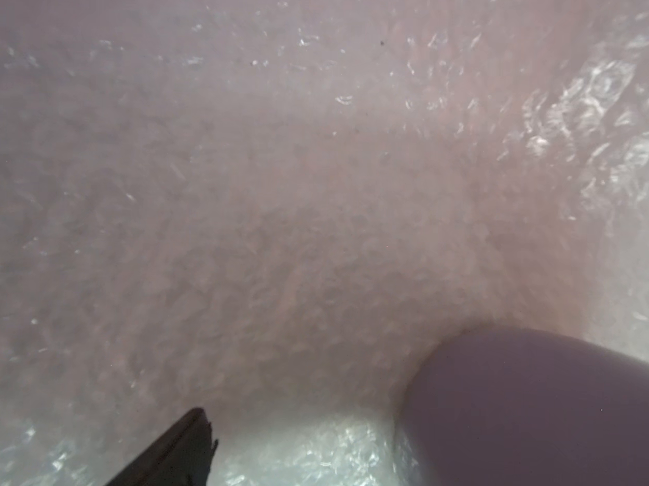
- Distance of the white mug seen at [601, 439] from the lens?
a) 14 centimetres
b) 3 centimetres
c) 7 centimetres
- c
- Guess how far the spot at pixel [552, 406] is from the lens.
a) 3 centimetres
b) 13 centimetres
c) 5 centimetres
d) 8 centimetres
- d
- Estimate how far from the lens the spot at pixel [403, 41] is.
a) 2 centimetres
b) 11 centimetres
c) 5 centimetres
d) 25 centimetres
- b
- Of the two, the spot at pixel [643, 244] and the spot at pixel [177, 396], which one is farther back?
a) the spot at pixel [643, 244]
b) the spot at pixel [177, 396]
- a
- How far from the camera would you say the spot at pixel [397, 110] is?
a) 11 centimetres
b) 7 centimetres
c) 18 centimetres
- a
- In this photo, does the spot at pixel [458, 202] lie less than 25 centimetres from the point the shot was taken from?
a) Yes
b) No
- a
